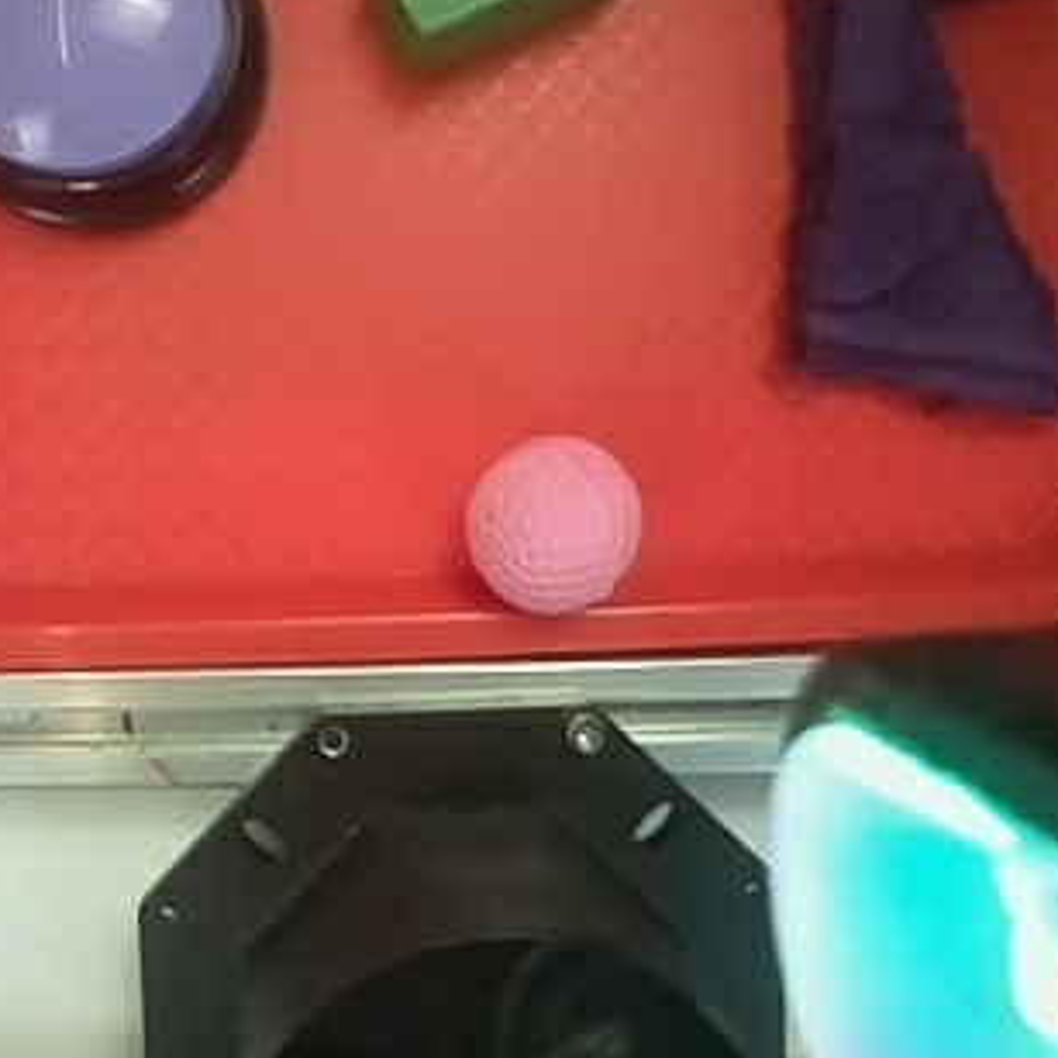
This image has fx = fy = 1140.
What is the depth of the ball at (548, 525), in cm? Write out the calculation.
True size ≈ 4.0 cm
Endpoints: (466, 525), (642, 525)
Size in pixels = 642 - 466 = 176 px
Depth = focal length * true size / size in pixels = 1140 * 4.0 / 176 = 25.9 cm
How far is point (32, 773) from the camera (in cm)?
28.3
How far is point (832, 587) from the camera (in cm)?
28.1
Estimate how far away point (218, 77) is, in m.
0.27
